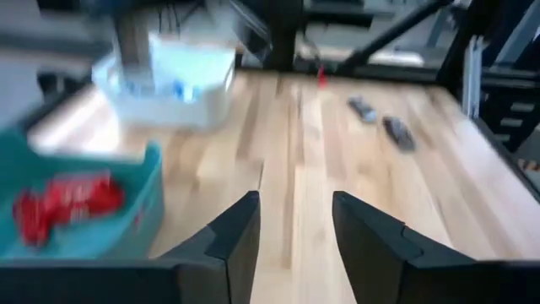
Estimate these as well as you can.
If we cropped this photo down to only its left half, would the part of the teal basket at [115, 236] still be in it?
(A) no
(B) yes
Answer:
(B) yes
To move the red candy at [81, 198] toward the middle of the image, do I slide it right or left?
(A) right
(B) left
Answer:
(A) right
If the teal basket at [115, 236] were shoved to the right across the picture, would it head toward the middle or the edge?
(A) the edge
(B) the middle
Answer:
(B) the middle
